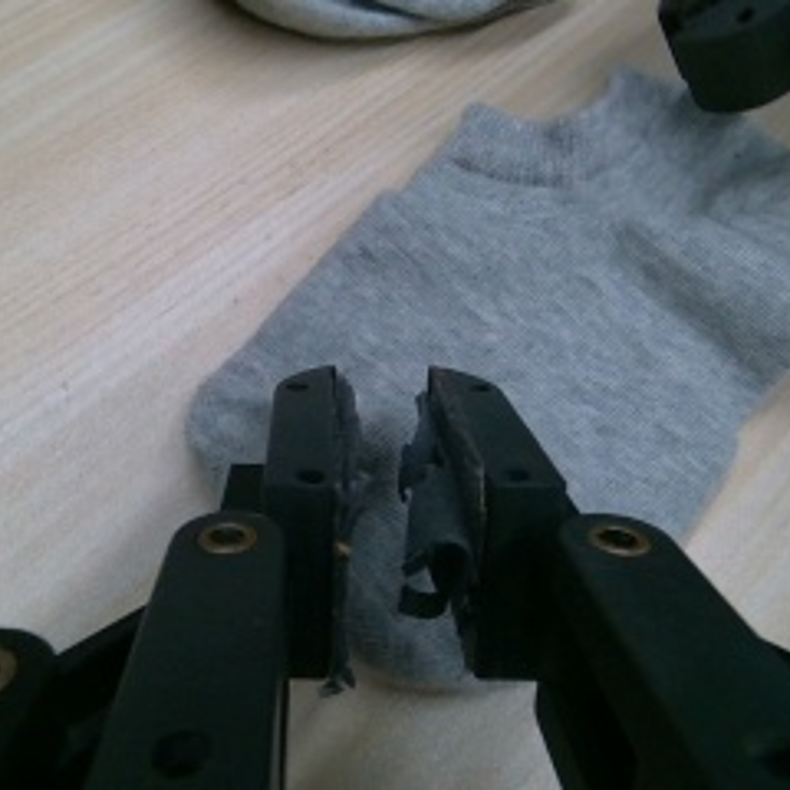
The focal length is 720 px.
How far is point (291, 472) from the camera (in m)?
0.075
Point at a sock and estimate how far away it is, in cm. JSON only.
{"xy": [617, 258], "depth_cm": 14.0}
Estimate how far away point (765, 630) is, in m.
0.117
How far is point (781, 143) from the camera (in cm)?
17.0
